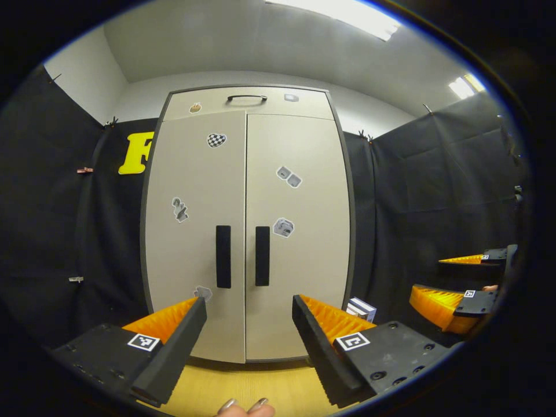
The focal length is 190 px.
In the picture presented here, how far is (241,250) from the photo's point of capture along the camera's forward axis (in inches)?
15.21

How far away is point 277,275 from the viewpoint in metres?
0.399

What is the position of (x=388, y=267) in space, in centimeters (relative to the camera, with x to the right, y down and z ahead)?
(77.7, 43.8, 104.6)

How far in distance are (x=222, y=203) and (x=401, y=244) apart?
115.6 centimetres

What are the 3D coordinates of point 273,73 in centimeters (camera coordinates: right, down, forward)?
(3.9, -180.6, 163.4)

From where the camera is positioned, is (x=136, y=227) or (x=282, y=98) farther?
(x=136, y=227)

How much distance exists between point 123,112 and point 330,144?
1.691 metres

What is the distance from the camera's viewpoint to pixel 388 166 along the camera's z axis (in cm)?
118.6

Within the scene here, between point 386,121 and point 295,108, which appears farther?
point 386,121

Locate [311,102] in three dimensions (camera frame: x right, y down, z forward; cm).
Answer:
(12.4, -39.1, 50.8)

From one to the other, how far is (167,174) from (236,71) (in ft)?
6.544

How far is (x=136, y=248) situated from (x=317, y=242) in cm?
94.7

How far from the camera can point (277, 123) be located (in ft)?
1.533

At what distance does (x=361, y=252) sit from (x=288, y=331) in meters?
0.957

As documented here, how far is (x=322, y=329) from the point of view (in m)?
0.087

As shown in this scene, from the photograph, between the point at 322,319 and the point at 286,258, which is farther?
the point at 286,258

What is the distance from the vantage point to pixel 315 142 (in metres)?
0.472

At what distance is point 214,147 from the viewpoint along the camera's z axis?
1.368 ft

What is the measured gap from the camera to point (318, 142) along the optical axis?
0.474 meters

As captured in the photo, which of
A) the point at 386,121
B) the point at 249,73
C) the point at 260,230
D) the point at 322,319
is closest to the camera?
the point at 322,319

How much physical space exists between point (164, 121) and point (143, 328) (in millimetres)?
607

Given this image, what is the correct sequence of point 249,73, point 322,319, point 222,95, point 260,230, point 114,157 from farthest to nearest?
point 249,73, point 114,157, point 222,95, point 260,230, point 322,319

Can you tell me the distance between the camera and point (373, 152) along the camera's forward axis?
1.351 metres
